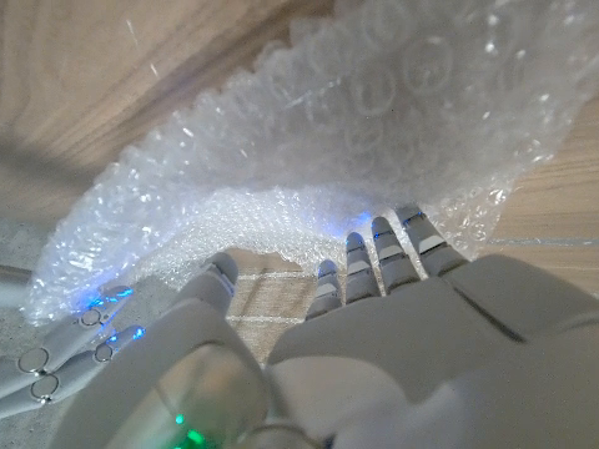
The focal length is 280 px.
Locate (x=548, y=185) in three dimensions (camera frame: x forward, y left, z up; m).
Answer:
(0.098, -0.097, 0.014)

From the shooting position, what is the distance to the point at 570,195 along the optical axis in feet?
0.332

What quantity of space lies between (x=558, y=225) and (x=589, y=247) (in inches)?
1.58

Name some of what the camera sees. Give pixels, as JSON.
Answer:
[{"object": "wrap", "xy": [348, 136]}]

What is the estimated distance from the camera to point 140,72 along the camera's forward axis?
0.099 metres

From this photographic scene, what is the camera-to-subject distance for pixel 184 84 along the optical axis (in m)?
0.098

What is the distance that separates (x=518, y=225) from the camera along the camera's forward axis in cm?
13.3

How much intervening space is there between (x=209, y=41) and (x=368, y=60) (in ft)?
0.143

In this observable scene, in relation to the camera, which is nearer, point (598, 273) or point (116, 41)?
point (116, 41)

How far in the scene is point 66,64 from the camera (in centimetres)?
10.3

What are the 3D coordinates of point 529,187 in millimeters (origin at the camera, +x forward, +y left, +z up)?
(103, -93, 14)

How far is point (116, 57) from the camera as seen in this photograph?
0.310 feet

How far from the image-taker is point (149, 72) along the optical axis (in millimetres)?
98

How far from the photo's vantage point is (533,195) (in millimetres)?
107

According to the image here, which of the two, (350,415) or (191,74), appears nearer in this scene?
(350,415)

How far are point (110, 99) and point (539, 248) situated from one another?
0.745ft

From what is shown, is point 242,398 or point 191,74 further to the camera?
point 191,74
